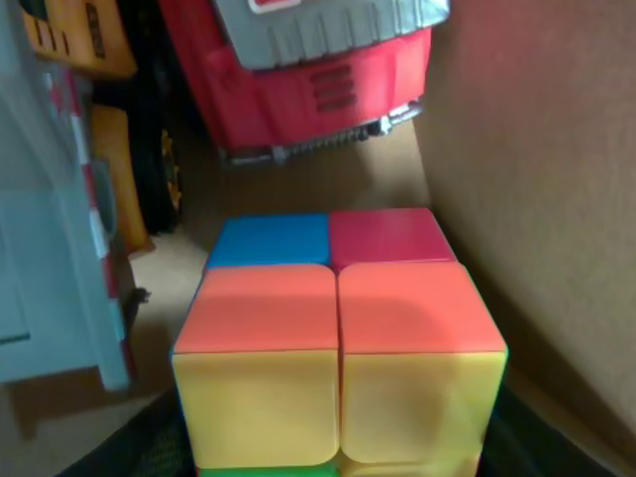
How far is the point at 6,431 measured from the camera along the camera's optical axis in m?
0.144

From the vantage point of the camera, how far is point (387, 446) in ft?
0.242

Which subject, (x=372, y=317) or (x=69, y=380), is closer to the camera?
(x=372, y=317)

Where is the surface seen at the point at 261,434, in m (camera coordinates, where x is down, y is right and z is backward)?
(0.031, -0.009, -0.073)

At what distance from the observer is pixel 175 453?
0.074 meters

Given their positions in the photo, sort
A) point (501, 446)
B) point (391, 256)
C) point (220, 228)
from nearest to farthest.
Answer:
1. point (501, 446)
2. point (391, 256)
3. point (220, 228)

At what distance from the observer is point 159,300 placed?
0.469 feet

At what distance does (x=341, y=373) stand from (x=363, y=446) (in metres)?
0.014

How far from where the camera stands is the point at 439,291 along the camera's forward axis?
0.077 meters

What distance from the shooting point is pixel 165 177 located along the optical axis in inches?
3.60

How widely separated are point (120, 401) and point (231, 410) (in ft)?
0.320

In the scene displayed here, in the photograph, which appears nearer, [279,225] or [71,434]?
[279,225]

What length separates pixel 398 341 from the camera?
0.069m

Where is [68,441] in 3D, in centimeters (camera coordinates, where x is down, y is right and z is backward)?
(6.5, -8.0, -14.9)

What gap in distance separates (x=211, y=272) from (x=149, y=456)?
0.031 m

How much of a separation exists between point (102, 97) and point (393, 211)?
0.062m

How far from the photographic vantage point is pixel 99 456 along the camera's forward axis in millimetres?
64

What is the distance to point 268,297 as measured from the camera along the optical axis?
77 mm

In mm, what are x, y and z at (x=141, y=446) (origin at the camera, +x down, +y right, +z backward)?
(30, -25, -67)

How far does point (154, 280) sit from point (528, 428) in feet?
0.364

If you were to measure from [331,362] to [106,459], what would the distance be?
0.109 ft

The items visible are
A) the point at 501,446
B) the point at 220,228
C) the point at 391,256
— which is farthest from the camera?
the point at 220,228
